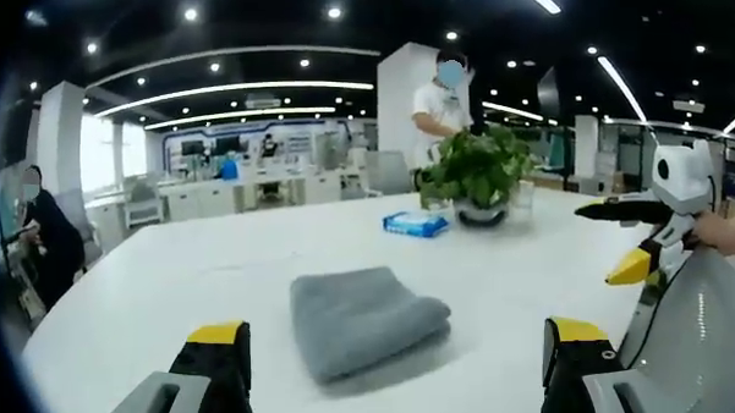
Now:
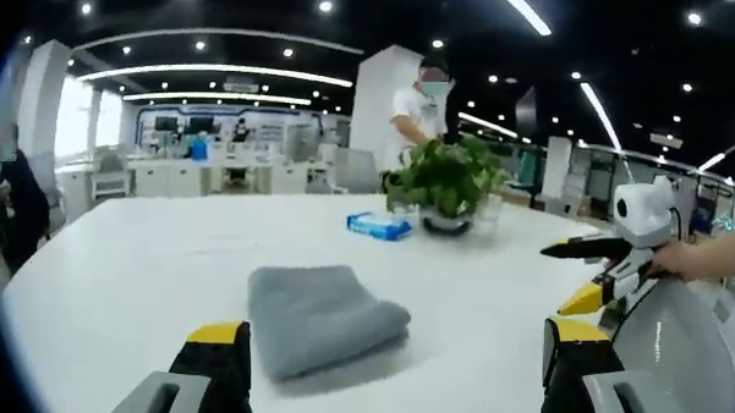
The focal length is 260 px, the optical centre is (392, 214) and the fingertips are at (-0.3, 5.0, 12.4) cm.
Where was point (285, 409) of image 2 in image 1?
[325, 411]
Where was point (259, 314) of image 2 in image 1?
[302, 320]
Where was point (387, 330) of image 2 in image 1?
[426, 325]
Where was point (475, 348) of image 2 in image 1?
[515, 338]
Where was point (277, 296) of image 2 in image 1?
[316, 301]
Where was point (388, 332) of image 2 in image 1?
[427, 328]
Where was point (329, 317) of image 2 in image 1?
[368, 317]
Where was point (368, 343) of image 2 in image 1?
[408, 340]
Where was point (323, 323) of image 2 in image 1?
[362, 323]
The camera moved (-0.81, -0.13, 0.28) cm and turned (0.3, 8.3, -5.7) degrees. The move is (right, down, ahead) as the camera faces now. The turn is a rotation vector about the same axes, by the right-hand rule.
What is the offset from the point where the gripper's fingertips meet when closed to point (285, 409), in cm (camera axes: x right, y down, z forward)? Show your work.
Match in image 1: (325, 411)
Lens distortion: too large to triangulate
Depth ≈ 17.2 cm
Right of the camera ≈ -9.8 cm
Down from the camera ≈ 18.0 cm
From the fingertips = (right, down, depth) - fingertips = (-9.8, 18.0, 17.2) - (-0.3, 5.0, 12.4) = (-9.5, 13.0, 4.8) cm
Is that point where the fingertips would close? no
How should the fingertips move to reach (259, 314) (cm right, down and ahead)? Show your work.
Match in image 1: (302, 320)
Lens distortion: too large to triangulate
Depth ≈ 28.4 cm
Right of the camera ≈ -17.1 cm
Down from the camera ≈ 12.9 cm
From the fingertips = (right, down, depth) - fingertips = (-17.1, 12.9, 28.4) - (-0.3, 5.0, 12.4) = (-16.8, 7.9, 16.0) cm
Is that point where the fingertips would close? no
